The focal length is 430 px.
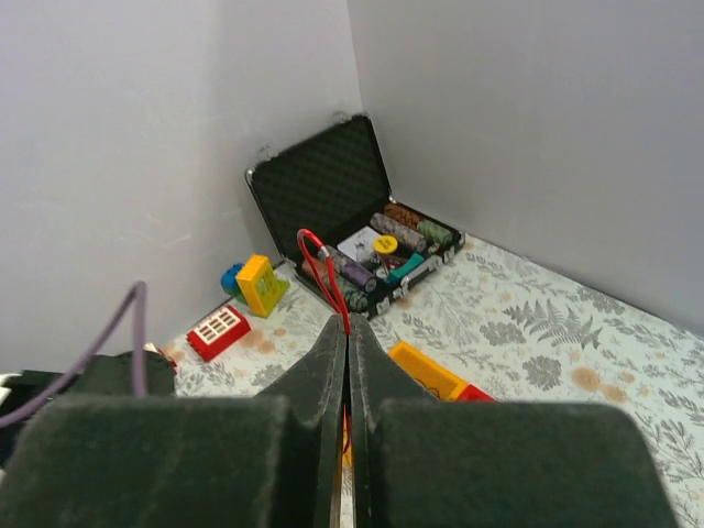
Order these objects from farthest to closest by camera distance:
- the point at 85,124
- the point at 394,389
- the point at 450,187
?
the point at 450,187
the point at 85,124
the point at 394,389

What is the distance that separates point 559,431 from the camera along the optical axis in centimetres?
3.2

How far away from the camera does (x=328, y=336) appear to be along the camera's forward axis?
119 mm

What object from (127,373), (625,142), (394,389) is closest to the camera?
(394,389)

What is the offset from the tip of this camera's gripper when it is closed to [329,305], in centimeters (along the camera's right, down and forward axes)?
(-4.3, 5.1, 68.6)

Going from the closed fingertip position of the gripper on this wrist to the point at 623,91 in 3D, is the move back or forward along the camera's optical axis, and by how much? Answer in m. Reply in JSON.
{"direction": "forward", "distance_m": 0.402}

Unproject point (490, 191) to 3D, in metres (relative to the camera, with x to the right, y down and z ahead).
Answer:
(0.258, -0.144, 0.809)

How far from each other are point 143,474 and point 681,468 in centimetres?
70.0

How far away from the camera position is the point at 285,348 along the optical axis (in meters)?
0.77

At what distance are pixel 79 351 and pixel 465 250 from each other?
0.76 meters

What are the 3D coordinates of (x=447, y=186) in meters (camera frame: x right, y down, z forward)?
(0.194, -0.169, 0.884)

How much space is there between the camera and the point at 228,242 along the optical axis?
901 millimetres

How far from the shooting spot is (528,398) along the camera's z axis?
0.63m

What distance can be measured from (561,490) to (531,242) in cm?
84.7

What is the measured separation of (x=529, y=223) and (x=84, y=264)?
0.78 metres

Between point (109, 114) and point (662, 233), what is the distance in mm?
842

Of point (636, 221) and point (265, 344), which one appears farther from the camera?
point (265, 344)

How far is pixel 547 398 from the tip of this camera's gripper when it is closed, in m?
0.58

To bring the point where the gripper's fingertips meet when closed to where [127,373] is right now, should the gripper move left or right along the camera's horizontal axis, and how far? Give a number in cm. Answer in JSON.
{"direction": "left", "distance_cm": 16.6}

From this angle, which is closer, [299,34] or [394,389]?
[394,389]

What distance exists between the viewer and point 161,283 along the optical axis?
0.83m

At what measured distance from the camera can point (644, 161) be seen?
0.58 m

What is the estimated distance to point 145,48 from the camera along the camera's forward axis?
0.64 metres

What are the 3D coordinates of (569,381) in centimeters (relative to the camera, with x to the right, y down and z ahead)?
(32.5, 16.8, 64.3)

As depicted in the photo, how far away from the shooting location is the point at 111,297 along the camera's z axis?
0.77m

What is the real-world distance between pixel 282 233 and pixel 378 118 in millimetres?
323
